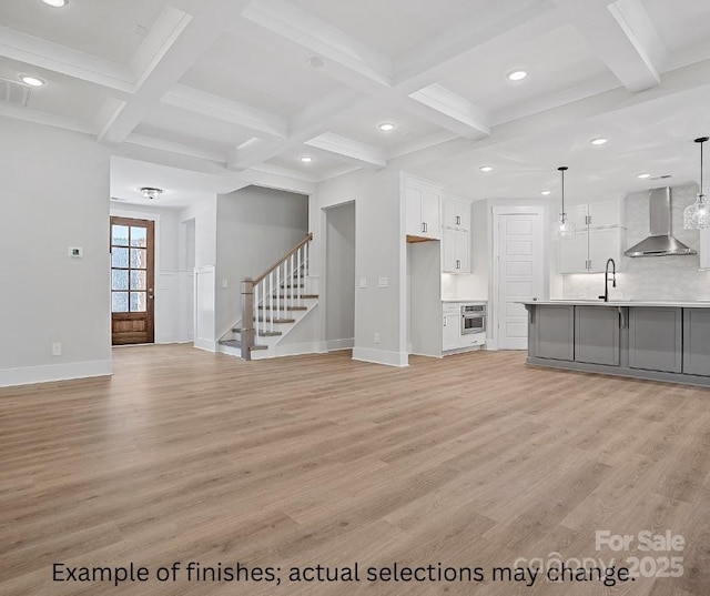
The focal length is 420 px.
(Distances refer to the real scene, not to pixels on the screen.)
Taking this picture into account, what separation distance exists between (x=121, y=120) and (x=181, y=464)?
12.1 feet

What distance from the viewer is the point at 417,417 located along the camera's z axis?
3322 mm

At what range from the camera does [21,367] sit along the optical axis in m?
4.55

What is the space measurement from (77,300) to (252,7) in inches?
151

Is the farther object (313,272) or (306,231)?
(306,231)

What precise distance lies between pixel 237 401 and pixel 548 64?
4.03 meters

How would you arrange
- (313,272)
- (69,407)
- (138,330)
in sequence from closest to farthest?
(69,407) < (313,272) < (138,330)

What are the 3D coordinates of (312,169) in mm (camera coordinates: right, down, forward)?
(-674, -2031, 6672)

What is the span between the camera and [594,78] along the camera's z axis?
3.89m

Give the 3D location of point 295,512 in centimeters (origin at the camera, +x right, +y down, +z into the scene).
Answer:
(-26, 95, 187)

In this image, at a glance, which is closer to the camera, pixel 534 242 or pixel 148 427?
pixel 148 427

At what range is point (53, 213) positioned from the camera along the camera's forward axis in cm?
476

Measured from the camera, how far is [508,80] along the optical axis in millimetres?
3916

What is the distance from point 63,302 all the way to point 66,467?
123 inches

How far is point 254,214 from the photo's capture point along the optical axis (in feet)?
26.3

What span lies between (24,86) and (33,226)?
1.47m

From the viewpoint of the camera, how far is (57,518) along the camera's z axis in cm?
182

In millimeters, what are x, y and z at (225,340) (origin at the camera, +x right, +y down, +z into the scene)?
(-2289, 747, 7488)

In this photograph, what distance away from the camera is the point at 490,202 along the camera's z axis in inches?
303

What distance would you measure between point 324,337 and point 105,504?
17.6 ft

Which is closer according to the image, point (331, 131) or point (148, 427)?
point (148, 427)

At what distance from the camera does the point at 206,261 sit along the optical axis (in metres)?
7.82

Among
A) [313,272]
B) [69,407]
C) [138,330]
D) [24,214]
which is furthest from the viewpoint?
[138,330]
